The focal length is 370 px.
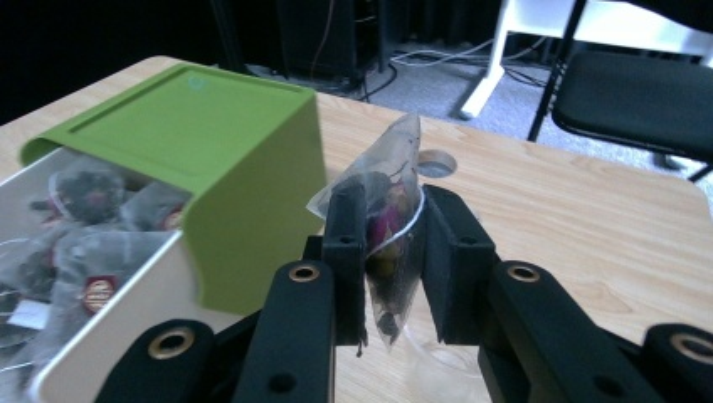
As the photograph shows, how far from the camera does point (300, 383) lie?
47 millimetres

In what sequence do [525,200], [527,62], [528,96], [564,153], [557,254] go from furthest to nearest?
[527,62], [528,96], [564,153], [525,200], [557,254]

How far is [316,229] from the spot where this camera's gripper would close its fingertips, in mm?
217

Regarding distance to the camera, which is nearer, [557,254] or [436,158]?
[557,254]

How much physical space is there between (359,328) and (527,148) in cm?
39.0

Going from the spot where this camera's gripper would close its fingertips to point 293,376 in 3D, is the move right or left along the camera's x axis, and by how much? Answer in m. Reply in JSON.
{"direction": "left", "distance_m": 0.017}

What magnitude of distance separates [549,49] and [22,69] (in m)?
2.02

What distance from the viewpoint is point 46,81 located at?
93.9cm

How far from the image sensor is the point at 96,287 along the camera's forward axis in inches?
7.01

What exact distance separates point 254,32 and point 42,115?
1222mm

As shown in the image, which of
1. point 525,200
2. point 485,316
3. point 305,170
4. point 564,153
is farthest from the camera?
point 564,153

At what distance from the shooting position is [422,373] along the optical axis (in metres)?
0.24

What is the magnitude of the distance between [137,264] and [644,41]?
1.68 metres

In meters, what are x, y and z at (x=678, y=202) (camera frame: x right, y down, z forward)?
(0.302, 0.001, 0.340)

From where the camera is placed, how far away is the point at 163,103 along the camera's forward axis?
26.5 cm

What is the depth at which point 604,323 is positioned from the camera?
259 mm

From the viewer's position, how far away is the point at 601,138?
0.75 meters

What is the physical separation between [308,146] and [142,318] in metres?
0.15

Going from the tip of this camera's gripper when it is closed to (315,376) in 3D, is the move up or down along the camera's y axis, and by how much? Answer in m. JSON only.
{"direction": "down", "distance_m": 0.017}

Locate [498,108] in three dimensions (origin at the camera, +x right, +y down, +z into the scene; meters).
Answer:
(0.608, -0.396, 1.553)

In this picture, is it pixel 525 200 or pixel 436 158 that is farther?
pixel 436 158

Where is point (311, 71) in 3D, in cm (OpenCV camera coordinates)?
(-19.6, -58.1, 163.3)

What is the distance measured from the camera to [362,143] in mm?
428

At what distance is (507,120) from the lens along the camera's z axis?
4.885 feet

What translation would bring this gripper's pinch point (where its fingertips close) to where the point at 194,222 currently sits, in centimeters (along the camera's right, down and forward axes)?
(-9.1, 0.4, 7.3)

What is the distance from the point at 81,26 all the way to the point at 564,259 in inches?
50.34

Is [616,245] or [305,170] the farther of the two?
[616,245]
